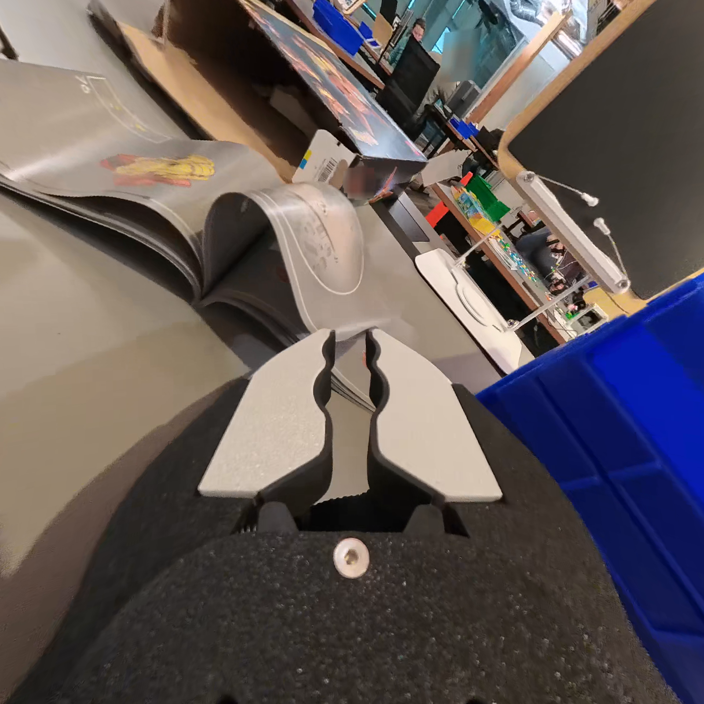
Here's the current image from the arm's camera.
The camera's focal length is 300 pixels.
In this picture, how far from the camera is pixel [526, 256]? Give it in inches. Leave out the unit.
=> 81.2
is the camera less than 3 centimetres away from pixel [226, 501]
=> No.
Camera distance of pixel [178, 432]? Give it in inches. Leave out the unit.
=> 5.6
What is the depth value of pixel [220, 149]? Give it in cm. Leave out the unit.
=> 21.0
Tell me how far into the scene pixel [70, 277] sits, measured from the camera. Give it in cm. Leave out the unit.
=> 14.8
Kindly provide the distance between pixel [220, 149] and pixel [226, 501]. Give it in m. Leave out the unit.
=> 0.239
